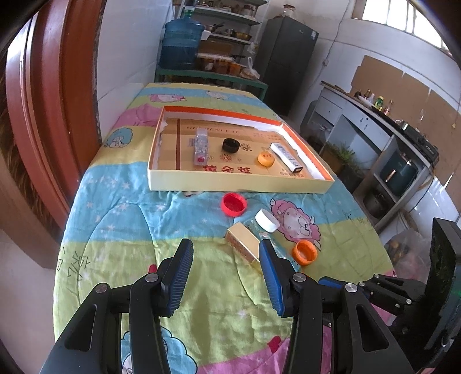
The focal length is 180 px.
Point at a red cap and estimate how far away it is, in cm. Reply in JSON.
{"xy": [232, 203], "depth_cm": 22.5}
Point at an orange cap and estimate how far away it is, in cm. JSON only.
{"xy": [304, 251], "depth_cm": 19.9}
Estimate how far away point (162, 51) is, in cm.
81.8
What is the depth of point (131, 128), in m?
0.301
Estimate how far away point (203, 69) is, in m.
1.007
